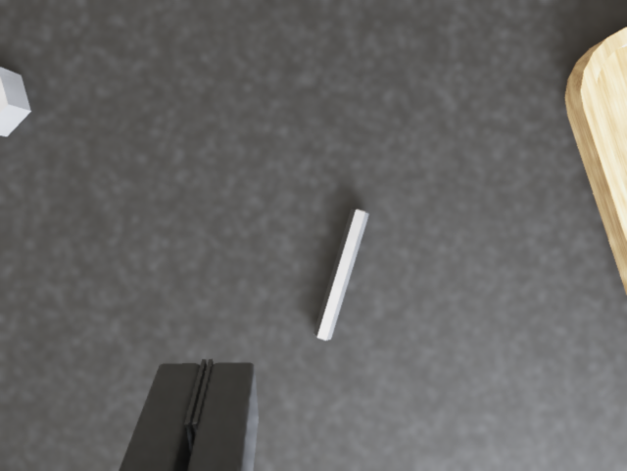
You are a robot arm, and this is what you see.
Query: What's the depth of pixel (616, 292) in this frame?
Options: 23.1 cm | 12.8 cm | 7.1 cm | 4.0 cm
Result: 23.1 cm
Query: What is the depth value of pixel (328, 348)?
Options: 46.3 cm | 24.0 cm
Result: 24.0 cm
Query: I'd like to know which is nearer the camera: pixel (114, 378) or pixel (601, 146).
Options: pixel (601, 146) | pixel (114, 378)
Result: pixel (601, 146)
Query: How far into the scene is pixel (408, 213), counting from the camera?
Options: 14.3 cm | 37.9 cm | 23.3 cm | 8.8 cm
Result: 23.3 cm
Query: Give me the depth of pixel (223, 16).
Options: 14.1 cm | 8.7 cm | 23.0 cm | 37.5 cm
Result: 23.0 cm
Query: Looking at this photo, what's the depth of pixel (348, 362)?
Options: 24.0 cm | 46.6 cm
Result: 24.0 cm
